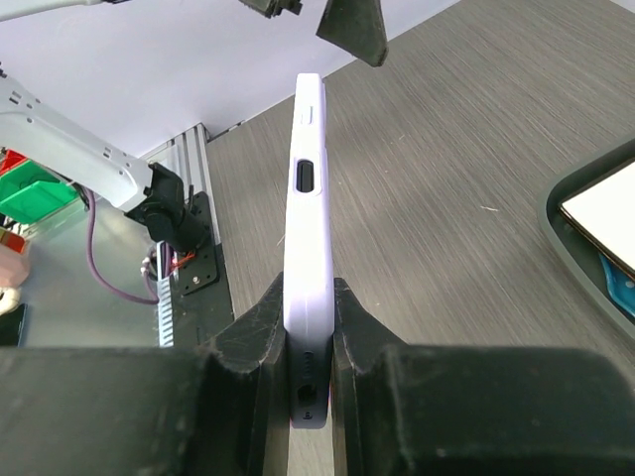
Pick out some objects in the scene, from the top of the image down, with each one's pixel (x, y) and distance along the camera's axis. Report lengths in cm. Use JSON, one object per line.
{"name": "green plastic bin", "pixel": [29, 193], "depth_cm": 84.6}
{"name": "white notepad", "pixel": [604, 212], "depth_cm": 37.1}
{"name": "dark gray tray", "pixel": [581, 259], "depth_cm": 39.6}

